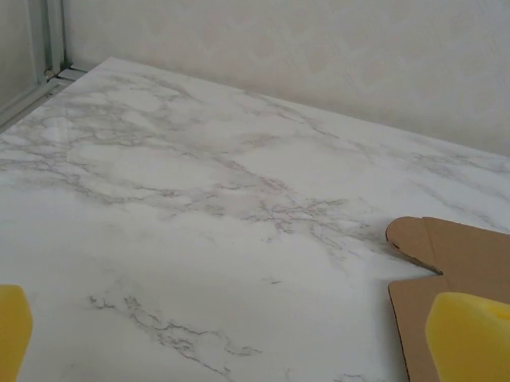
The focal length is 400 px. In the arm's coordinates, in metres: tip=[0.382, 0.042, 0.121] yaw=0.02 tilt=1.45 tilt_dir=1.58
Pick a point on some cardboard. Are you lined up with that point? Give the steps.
Cardboard: pixel (506, 269)
Spot straight below the gripper: below the image
Gap right in the image ≈ 0.215 m
Gap up in the image ≈ 0.137 m
Image right, in the arm's axes = (cos(yaw), sin(yaw)) = (cos(0.02), sin(0.02)) = (1.000, 0.020)
Image up, in the arm's axes = (-sin(yaw), cos(yaw)) = (-0.020, 1.000)
Move = gap right · image right + gap up · image up = 0.215 · (1.000, 0.020) + 0.137 · (-0.020, 1.000) = (0.212, 0.141) m
New position = tip + move = (0.382, 0.042) + (0.212, 0.141) = (0.594, 0.183) m
Distance to move = √(0.212² + 0.141²) = 0.255 m
Lined up (within 0.02 m)? 0.255 ≥ 0.02, so no
